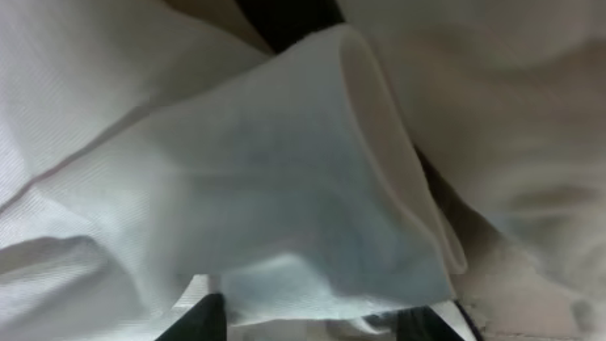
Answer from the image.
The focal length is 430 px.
Point x=289, y=139 — depth?
Answer: 6.8 centimetres
What's the depth of point x=50, y=336 in this frame?
Answer: 11.3 centimetres
dist point x=289, y=139 to point x=50, y=336?
Answer: 9.3 centimetres
Distance of point x=547, y=261 relative to point x=80, y=4?
Answer: 8.7 centimetres
Are the camera and point x=113, y=40 separated by more than 5 centimetres?
Answer: Yes
Checking: how far is point x=80, y=4 from my camera right now?
Answer: 6.9 centimetres
camera to point x=547, y=261 distance pls
Answer: 6.9 centimetres
Estimate the camera's range to point x=51, y=92.
Answer: 8.0 centimetres
